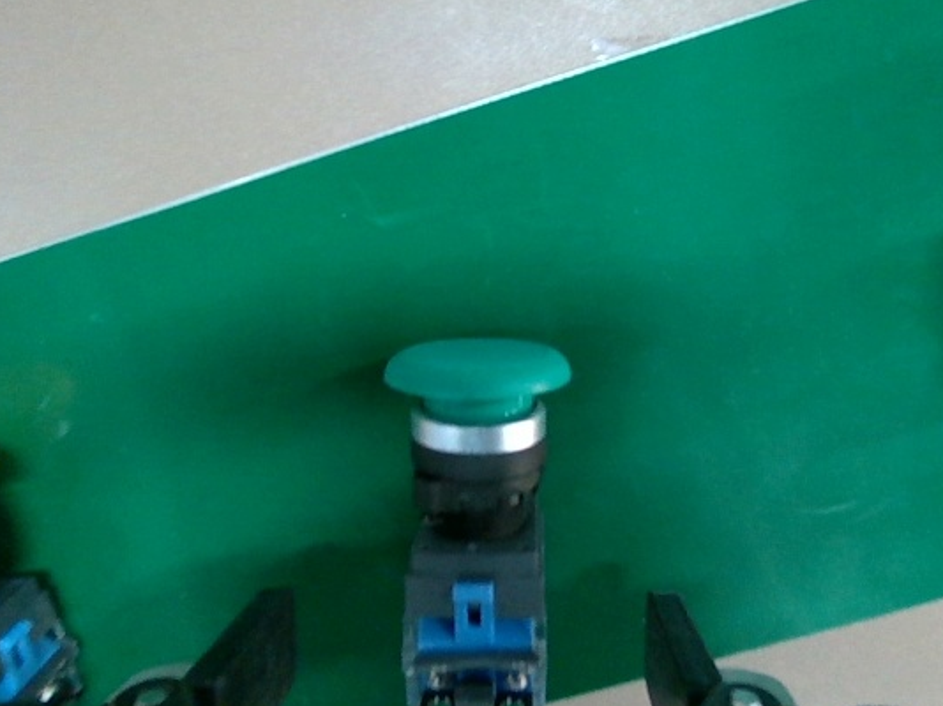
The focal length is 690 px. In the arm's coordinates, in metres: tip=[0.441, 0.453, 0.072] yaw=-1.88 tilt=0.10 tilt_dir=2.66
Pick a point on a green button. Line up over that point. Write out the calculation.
Green button: pixel (475, 470)
Where the gripper would land: (476, 615)
Gap right in the image ~ 0.002 m
Gap up in the image ~ 0.045 m
Image right, in the arm's axes = (cos(yaw), sin(yaw)) = (cos(-1.88), sin(-1.88)) = (-0.304, -0.953)
Image up, in the arm's axes = (-sin(yaw), cos(yaw)) = (0.953, -0.304)
Move = gap right * image right + gap up * image up = 0.002 * (-0.304, -0.953) + 0.045 * (0.953, -0.304) = (0.042, -0.016) m
Goal = tip + move = (0.441, 0.453) + (0.042, -0.016) = (0.483, 0.437) m
Length of the move = sqrt(0.042**2 + (-0.016)**2) = 0.045 m
Lined up to begin with (within 0.02 m)? 0.045 >= 0.02, so no
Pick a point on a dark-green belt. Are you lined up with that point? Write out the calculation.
Dark-green belt: pixel (747, 258)
Where the gripper would land: (476, 615)
Gap right in the image ~ 0.061 m
Gap up in the image ~ 0.084 m
Image right, in the arm's axes = (cos(yaw), sin(yaw)) = (cos(-1.88), sin(-1.88)) = (-0.304, -0.953)
Image up, in the arm's axes = (-sin(yaw), cos(yaw)) = (0.953, -0.304)
Move = gap right * image right + gap up * image up = 0.061 * (-0.304, -0.953) + 0.084 * (0.953, -0.304) = (0.062, -0.084) m
Goal = tip + move = (0.441, 0.453) + (0.062, -0.084) = (0.503, 0.369) m
Length of the move = sqrt(0.062**2 + (-0.084)**2) = 0.104 m
Lined up (within 0.02 m)? 0.104 >= 0.02, so no
